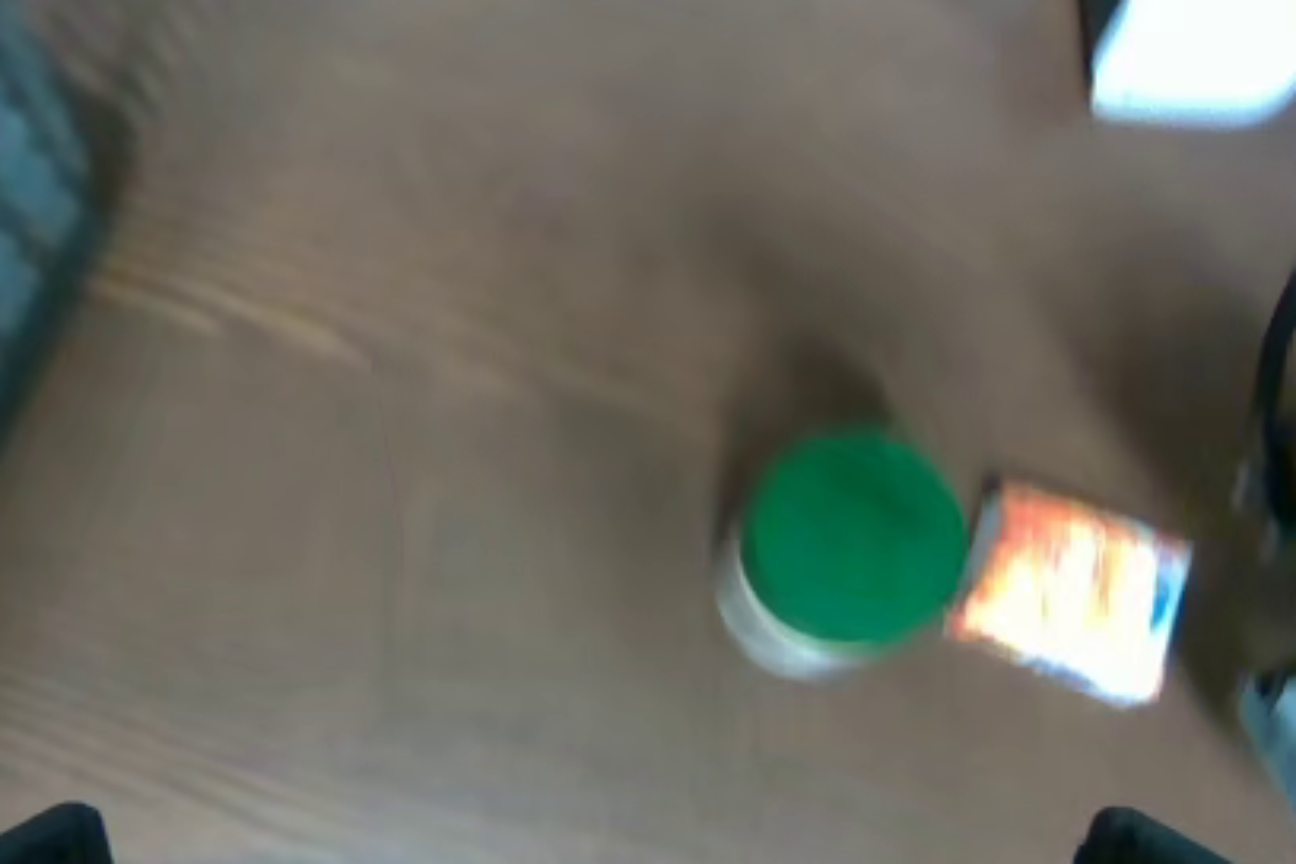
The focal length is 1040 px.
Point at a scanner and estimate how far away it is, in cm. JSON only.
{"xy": [1218, 11], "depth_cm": 40.5}
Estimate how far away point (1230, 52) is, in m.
0.419
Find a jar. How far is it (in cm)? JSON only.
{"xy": [846, 551], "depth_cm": 31.1}
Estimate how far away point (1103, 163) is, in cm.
44.8
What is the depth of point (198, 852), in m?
0.359
